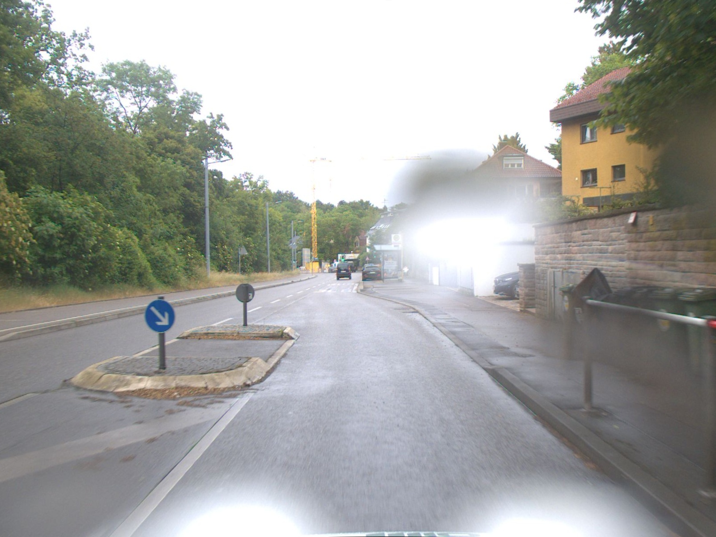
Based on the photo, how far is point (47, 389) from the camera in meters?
8.81

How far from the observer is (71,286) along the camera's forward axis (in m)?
27.5

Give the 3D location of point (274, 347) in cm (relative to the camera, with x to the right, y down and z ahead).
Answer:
(-149, 135, 1303)

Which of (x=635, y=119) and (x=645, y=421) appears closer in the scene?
(x=645, y=421)

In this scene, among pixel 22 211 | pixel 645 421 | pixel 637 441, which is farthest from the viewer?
pixel 22 211

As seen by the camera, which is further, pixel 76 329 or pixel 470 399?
pixel 76 329

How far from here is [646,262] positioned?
12227 mm

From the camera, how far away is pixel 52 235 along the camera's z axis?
2792 centimetres

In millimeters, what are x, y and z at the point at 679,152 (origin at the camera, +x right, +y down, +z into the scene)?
(4103, -1407, 9054)

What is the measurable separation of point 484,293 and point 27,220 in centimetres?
1786

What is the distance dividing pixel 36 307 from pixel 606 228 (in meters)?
17.4

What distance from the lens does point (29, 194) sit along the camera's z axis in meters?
28.6

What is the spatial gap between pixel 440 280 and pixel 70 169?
73.7 feet

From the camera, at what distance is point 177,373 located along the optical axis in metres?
9.03

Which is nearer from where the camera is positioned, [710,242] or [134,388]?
[134,388]

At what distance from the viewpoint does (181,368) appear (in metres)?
9.28

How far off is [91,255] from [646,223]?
23.3 metres

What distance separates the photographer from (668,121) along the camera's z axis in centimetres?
966

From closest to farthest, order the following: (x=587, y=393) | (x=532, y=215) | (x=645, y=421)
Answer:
(x=645, y=421), (x=587, y=393), (x=532, y=215)

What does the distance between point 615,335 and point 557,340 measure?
1.38 m

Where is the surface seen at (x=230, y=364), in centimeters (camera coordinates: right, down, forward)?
(-171, 122, 978)

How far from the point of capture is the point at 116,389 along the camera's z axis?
873 centimetres

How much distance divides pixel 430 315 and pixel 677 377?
483 inches
